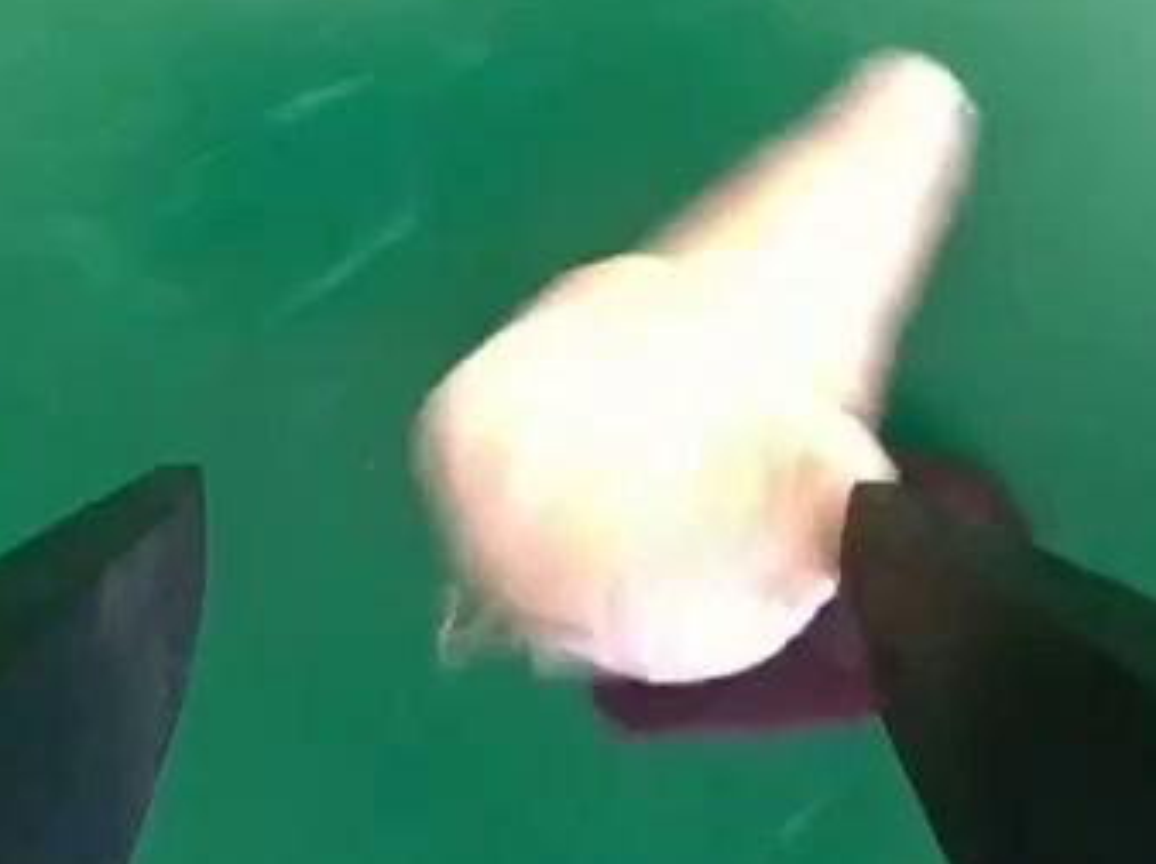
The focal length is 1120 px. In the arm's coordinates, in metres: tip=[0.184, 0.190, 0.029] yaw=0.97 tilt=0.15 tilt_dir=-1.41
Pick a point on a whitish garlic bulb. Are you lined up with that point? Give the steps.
Whitish garlic bulb: at (677, 464)
Spot straight below the gripper: (542, 510)
Gap right in the picture: about 0.013 m
Gap up in the picture: about 0.005 m
Picture right, in the arm's axes = (cos(yaw), sin(yaw)) = (cos(0.97), sin(0.97)) = (0.565, 0.825)
Picture up, in the arm's axes = (-sin(yaw), cos(yaw)) = (-0.825, 0.565)
Move = gap right * picture right + gap up * picture up = 0.013 * (0.565, 0.825) + 0.005 * (-0.825, 0.565) = (0.003, 0.014) m
New position = tip + move = (0.184, 0.190) + (0.003, 0.014) = (0.187, 0.204) m
Distance to move = sqrt(0.003^2 + 0.014^2) = 0.014 m
Lined up (within 0.02 m)? 0.014 < 0.02, so yes
